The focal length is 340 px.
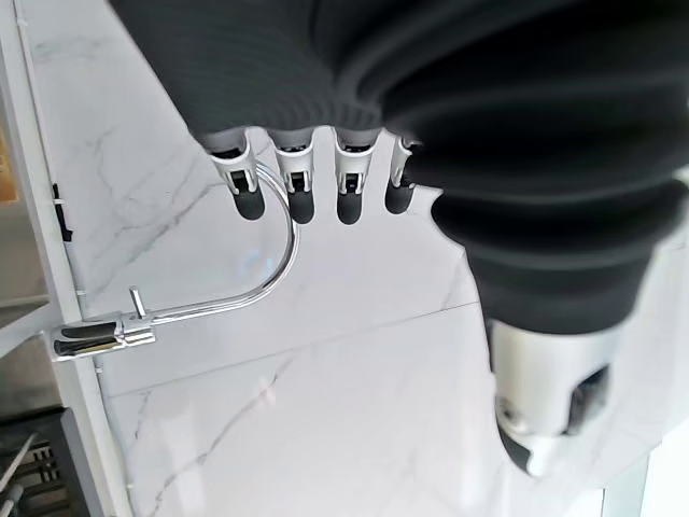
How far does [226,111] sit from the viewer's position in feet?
0.261

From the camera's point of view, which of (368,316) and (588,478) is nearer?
(368,316)

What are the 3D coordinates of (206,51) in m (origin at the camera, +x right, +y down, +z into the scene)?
(-0.028, -0.043, 0.064)

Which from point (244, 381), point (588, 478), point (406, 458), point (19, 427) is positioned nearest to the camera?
point (19, 427)

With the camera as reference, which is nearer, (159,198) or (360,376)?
(159,198)

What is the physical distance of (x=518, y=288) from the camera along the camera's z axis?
0.065 metres

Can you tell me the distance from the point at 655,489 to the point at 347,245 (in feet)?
5.615

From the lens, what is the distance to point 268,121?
3.23 inches

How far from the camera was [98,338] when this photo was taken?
0.374 meters

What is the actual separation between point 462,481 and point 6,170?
1081 millimetres

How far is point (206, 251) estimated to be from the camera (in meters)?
0.544

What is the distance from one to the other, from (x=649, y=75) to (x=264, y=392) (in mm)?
656

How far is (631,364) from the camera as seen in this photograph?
1.158 meters

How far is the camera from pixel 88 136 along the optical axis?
1.505 feet

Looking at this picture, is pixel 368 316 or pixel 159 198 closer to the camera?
pixel 159 198

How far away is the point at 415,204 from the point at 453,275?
0.197m

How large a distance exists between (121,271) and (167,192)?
0.136 m

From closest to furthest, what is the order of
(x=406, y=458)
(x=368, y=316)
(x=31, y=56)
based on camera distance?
(x=31, y=56) → (x=368, y=316) → (x=406, y=458)

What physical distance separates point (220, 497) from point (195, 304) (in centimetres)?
36.6

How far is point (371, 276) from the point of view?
2.238 feet

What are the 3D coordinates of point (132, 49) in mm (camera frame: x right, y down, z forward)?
(-304, -321, 466)

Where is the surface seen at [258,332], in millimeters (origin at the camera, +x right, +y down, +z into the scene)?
(-166, 96, 601)

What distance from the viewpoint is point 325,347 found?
66.2cm
